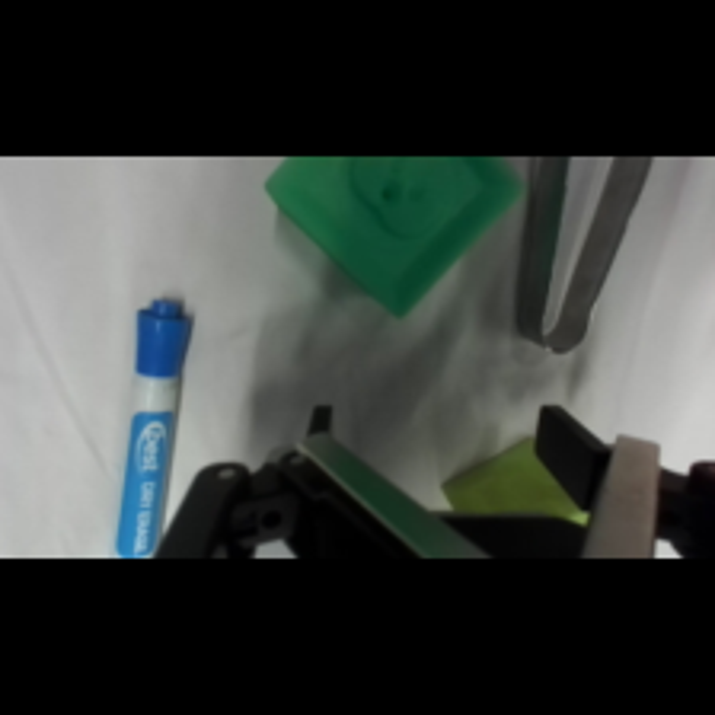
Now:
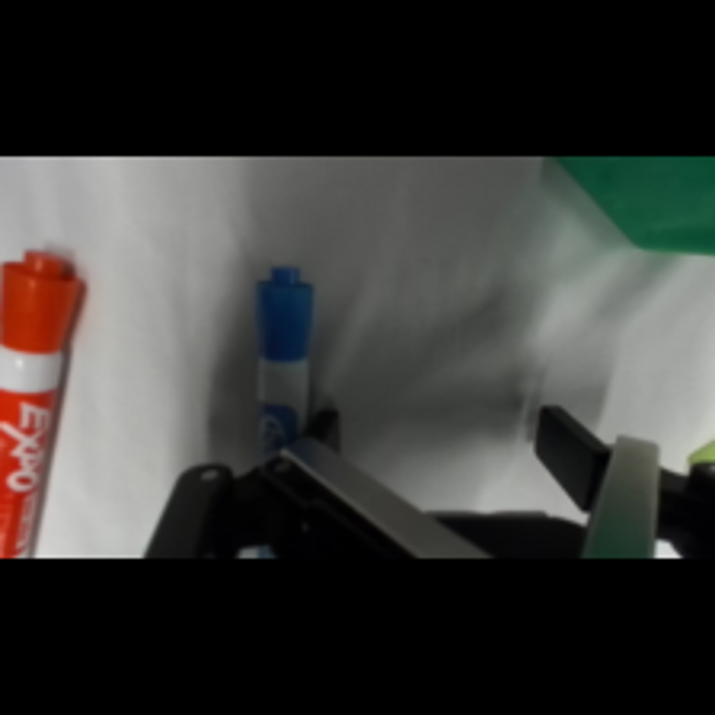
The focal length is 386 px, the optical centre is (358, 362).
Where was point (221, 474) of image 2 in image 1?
on the gripper
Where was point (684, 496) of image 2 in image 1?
on the gripper
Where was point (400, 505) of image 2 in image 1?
on the gripper
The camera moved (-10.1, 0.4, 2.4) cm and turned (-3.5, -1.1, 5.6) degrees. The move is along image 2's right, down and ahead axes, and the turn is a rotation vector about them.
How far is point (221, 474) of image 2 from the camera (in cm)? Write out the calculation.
Match in image 1: it moves with the camera, so can't triangulate
Depth: about 9.8 cm
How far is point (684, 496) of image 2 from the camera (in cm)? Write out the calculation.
Match in image 1: it moves with the camera, so can't triangulate
Depth: about 10.0 cm
